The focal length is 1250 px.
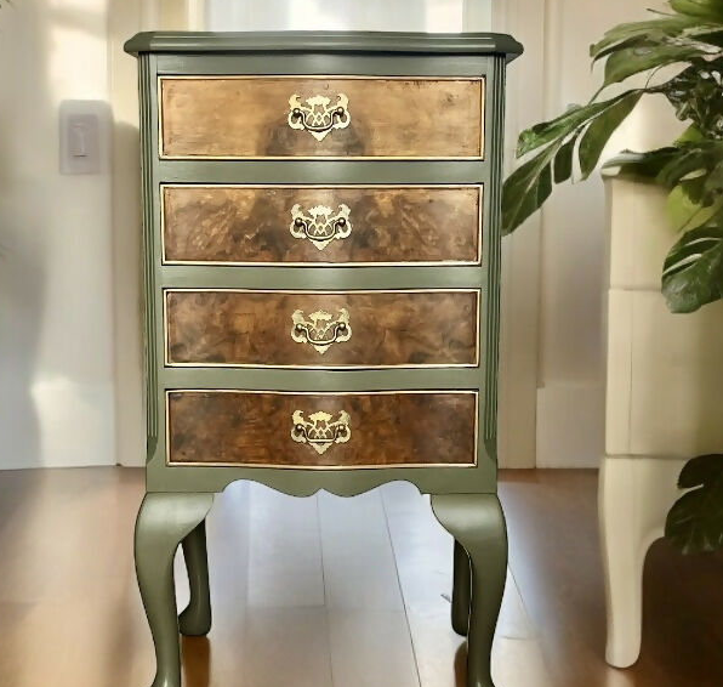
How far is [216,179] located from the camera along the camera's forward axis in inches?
60.1

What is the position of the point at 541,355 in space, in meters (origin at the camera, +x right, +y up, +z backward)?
(0.41, -0.03, -2.83)

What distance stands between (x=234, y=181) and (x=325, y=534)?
1022 mm

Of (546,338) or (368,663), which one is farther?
(546,338)

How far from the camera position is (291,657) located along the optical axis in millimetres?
1818

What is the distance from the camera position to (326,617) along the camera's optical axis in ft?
6.47

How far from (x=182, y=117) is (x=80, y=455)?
1471mm

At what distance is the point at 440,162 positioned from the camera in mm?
1536

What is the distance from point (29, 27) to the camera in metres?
2.71

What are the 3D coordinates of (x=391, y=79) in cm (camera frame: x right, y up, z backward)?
(4, 32, -152)

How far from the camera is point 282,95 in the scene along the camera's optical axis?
1.51 metres

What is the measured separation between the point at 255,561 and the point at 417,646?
1.51ft

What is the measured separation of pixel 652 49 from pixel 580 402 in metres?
1.31

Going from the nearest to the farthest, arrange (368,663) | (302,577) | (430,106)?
(430,106)
(368,663)
(302,577)

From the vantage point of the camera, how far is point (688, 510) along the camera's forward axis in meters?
1.66

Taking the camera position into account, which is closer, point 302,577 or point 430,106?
point 430,106

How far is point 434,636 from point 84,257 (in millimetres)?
1316

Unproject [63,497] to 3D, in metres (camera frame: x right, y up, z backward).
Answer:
(-0.62, -0.32, -2.59)

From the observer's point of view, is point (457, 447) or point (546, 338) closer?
point (457, 447)

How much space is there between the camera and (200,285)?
1552 millimetres

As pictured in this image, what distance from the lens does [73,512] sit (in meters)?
2.49

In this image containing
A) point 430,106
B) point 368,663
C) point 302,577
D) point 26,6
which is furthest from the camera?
point 26,6

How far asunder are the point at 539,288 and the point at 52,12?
48.5 inches
